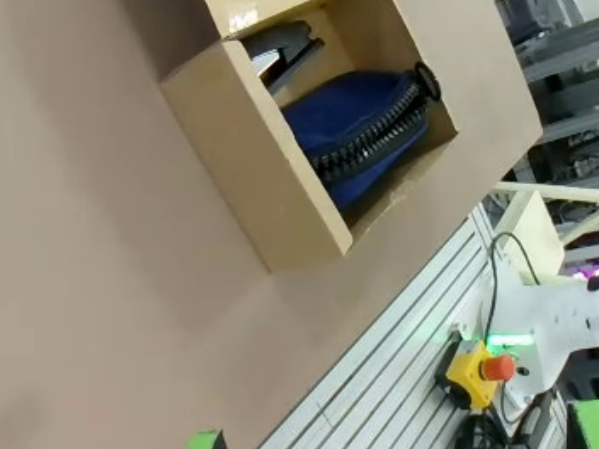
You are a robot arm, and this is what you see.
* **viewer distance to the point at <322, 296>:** 554 mm
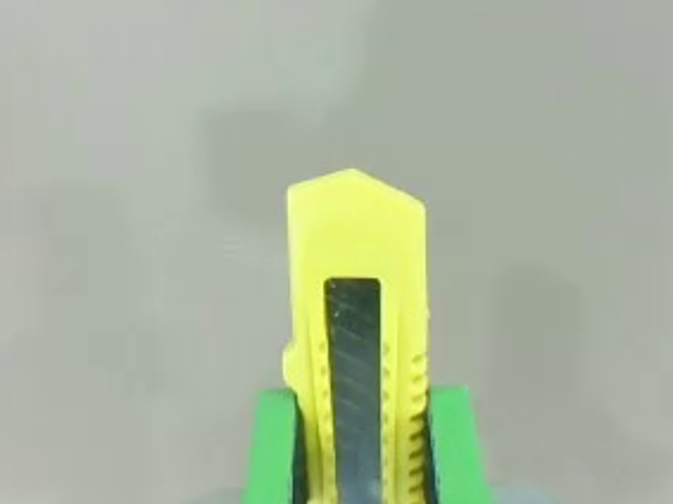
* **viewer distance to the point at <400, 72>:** 210 mm
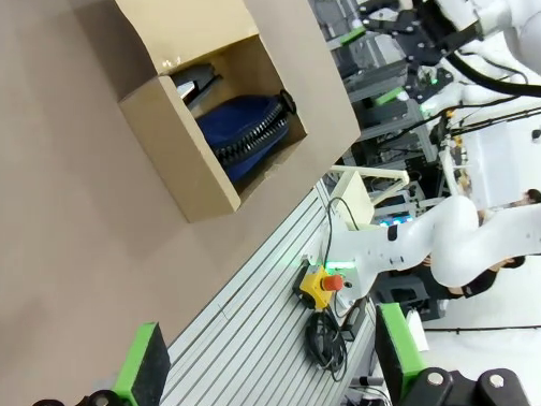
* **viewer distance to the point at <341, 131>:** 938 mm
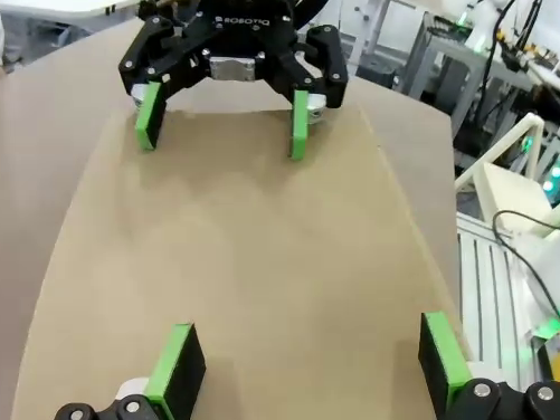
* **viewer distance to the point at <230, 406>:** 136 mm
